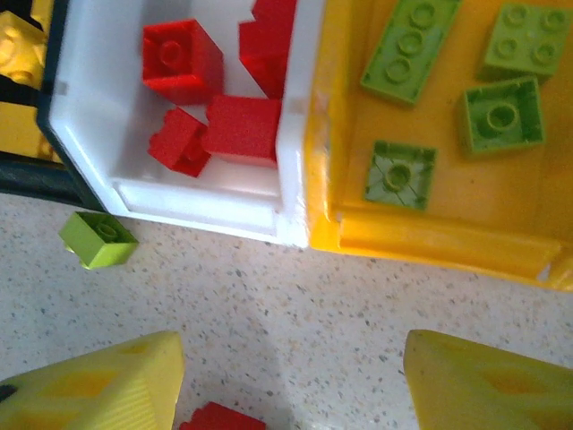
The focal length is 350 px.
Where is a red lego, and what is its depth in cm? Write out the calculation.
Location: (182, 57)
Opposite edges: (183, 21), (183, 104)
Size in pixels = 104 - 21 = 83 px
Actual size: about 4.6 cm
Depth = focal length * actual size / size in pixels = 350 * 4.6 / 83 = 19.4 cm
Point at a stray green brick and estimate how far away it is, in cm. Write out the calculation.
Location: (400, 174)
Opposite edges: (370, 169), (431, 180)
Size in pixels = sqrt((431 - 370)^2 + (180 - 169)^2) = 62 px
Actual size: about 3.0 cm
Depth = focal length * actual size / size in pixels = 350 * 3.0 / 62 = 16.9 cm
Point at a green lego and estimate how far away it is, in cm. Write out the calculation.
Location: (397, 72)
Opposite edges: (384, 31), (437, 55)
Size in pixels = sqrt((437 - 384)^2 + (55 - 31)^2) = 58 px
Actual size: about 3.2 cm
Depth = focal length * actual size / size in pixels = 350 * 3.2 / 58 = 19.3 cm
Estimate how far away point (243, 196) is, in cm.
17.4
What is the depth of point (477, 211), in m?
0.184
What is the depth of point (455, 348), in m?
0.077
